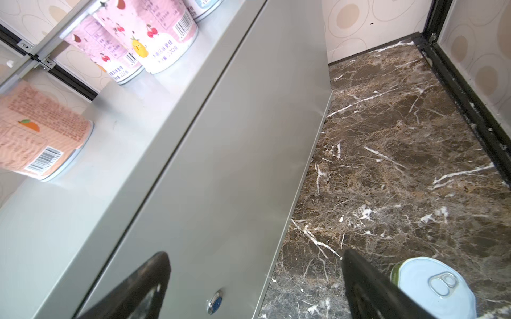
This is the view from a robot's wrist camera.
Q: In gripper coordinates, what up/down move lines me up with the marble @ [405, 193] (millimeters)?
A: down: 123 millimeters
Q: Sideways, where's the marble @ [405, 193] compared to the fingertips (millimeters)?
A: right: 290 millimeters
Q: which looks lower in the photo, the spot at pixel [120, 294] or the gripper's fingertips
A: the spot at pixel [120, 294]
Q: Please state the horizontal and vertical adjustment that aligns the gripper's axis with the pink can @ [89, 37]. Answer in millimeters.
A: left: 168 millimeters, up: 109 millimeters
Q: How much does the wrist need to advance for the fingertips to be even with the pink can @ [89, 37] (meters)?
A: 0.157 meters
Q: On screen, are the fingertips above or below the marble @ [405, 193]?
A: below
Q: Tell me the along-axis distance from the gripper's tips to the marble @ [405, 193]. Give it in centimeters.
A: 21.2 centimeters
